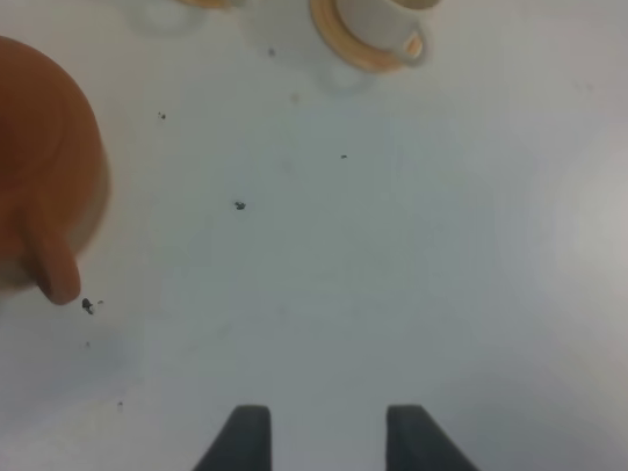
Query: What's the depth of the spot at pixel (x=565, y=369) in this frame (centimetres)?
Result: About 39.4 centimetres.
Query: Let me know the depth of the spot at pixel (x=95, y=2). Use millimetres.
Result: About 362 millimetres.
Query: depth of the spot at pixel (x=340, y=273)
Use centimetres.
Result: About 36.0 centimetres.
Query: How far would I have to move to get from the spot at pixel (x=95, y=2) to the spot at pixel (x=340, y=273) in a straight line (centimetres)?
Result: About 18.4 centimetres.
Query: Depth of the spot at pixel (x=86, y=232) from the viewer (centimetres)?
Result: About 31.8 centimetres.
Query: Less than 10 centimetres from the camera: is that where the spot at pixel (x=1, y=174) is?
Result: Nope.
